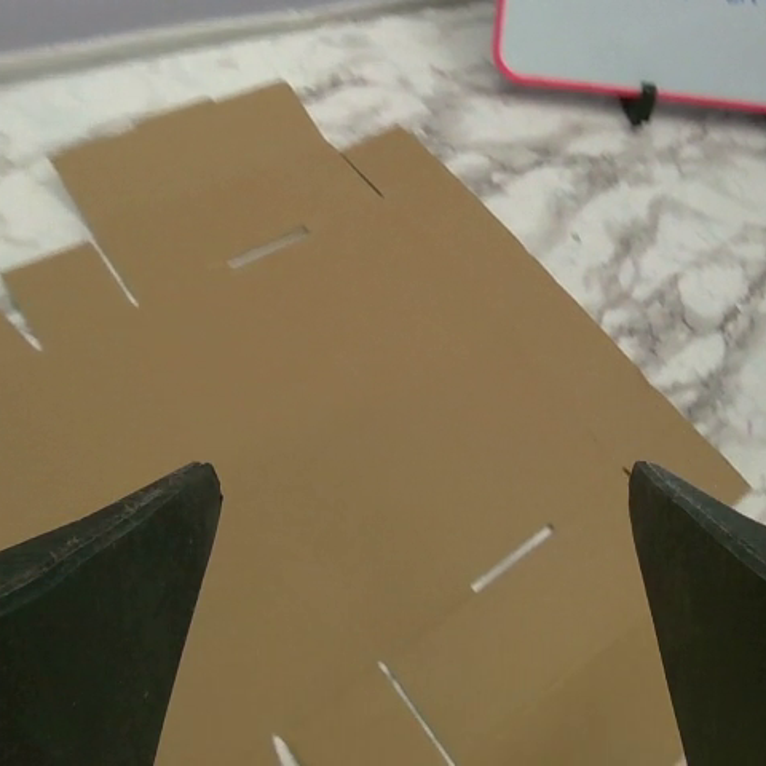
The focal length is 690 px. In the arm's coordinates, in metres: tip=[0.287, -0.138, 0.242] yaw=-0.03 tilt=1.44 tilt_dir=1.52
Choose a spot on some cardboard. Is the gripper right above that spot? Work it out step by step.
Cardboard: at (351, 351)
Where the gripper would land: (350, 673)
Offset right in the picture ≈ -0.014 m
Offset up in the picture ≈ 0.189 m
Picture right, in the arm's axes = (cos(yaw), sin(yaw)) = (cos(-0.03), sin(-0.03)) = (1.000, -0.030)
Picture up, in the arm's axes = (-sin(yaw), cos(yaw)) = (0.030, 1.000)
Move = offset right × picture right + offset up × picture up = -0.014 × (1.000, -0.030) + 0.189 × (0.030, 1.000) = (-0.008, 0.189) m
Target = tip + move = (0.287, -0.138) + (-0.008, 0.189) = (0.279, 0.051) m
Distance to move = √((-0.008)² + 0.189²) = 0.189 m
Lined up (within 0.02 m)? 0.189 ≥ 0.02, so no
